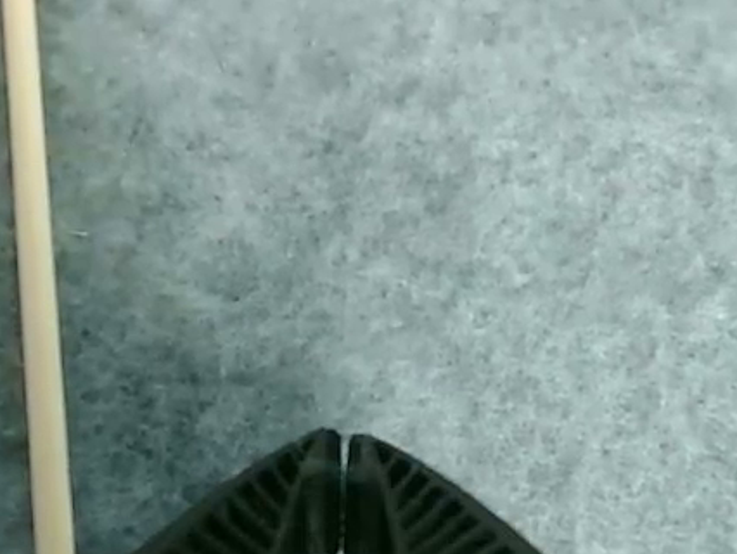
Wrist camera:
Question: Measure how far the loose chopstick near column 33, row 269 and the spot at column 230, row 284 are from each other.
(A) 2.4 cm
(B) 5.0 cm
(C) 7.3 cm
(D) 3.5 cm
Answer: (D)

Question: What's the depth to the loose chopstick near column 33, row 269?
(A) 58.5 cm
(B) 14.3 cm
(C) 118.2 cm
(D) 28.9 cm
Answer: (B)

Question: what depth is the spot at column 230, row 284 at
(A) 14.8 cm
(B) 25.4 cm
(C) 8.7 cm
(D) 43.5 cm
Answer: (A)

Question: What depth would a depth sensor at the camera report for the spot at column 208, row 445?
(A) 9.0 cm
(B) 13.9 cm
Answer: (B)

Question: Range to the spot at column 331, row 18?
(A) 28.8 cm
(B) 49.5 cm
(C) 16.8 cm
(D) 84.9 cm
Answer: (C)

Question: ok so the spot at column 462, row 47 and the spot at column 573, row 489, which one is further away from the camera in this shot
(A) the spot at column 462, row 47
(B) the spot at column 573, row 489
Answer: (A)

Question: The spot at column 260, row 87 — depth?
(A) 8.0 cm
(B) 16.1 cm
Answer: (B)

